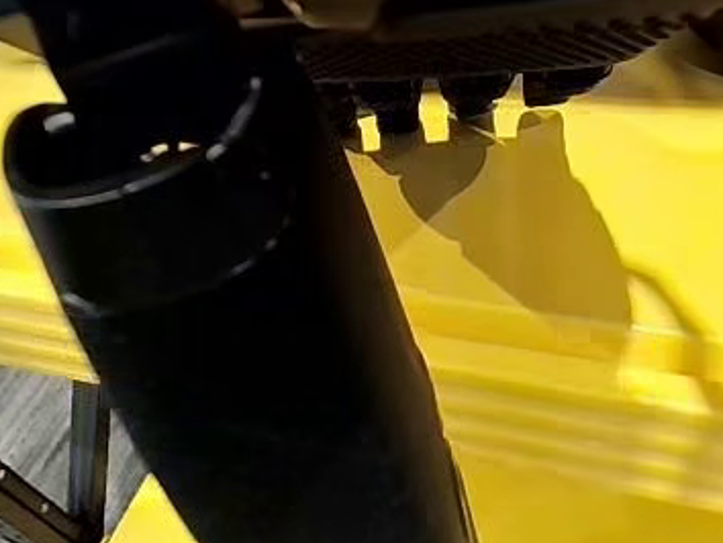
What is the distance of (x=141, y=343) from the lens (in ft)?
0.199

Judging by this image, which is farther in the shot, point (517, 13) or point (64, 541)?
point (64, 541)

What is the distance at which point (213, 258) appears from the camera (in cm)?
5.8

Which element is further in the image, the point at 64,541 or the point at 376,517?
the point at 64,541

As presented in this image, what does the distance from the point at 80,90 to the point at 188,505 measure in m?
0.045

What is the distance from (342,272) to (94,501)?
611 millimetres

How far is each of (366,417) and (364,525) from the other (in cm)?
1.6

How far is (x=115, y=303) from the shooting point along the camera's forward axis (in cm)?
5.9

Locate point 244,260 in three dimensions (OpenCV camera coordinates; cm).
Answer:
(-1.1, -0.1, 5.9)

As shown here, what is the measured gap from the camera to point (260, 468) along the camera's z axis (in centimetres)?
6.9

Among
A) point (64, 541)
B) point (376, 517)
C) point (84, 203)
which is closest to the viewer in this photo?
point (84, 203)

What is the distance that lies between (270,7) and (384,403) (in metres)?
0.043

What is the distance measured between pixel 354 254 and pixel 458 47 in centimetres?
2.5

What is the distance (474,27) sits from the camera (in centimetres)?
6.0

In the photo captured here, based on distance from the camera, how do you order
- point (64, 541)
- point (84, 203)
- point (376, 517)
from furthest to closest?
1. point (64, 541)
2. point (376, 517)
3. point (84, 203)

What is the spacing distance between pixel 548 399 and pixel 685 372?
0.030m

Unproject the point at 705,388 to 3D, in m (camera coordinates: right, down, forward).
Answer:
(0.072, 0.025, 0.125)

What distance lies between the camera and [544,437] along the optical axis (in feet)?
0.452

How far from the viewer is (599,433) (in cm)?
13.3

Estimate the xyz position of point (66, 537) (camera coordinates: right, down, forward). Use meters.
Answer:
(-0.248, 0.224, 0.571)

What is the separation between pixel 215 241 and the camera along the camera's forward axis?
0.058m

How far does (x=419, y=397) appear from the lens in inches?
3.03
